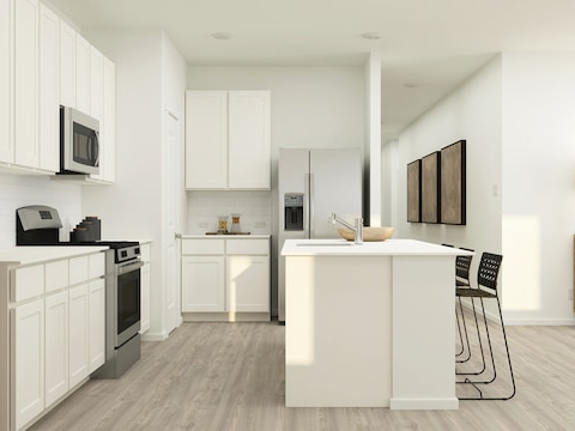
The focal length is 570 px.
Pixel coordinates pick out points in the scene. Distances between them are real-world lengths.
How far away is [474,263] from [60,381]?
509 cm

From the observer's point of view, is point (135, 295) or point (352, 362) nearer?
point (352, 362)

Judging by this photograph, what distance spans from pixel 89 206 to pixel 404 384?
3.34 m

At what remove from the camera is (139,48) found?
530cm

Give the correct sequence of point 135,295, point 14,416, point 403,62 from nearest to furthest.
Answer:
point 14,416
point 135,295
point 403,62

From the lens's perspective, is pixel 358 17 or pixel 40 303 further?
pixel 358 17

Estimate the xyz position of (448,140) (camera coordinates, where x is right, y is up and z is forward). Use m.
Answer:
(2.25, 1.05, 7.96)

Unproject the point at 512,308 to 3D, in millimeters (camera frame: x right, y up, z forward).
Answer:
(2333, -964, 5920)

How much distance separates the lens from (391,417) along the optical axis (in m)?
3.18

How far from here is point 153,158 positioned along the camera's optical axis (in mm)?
5258

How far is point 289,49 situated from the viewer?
19.4 ft

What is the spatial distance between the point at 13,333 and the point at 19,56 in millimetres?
1679

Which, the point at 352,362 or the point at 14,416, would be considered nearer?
the point at 14,416

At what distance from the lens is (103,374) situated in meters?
3.99

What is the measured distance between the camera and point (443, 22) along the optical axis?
5.05 meters

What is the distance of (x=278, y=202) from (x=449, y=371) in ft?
10.2

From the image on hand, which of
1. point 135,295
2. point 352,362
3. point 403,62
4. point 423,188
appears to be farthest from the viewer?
point 423,188

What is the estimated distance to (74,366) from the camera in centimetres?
343

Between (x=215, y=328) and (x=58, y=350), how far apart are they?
2709 mm

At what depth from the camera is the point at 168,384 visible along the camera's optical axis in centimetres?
384

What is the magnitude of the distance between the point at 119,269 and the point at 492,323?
397cm

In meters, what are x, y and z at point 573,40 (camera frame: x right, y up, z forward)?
(2.76, 1.70, 5.50)

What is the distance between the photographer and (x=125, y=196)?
208 inches
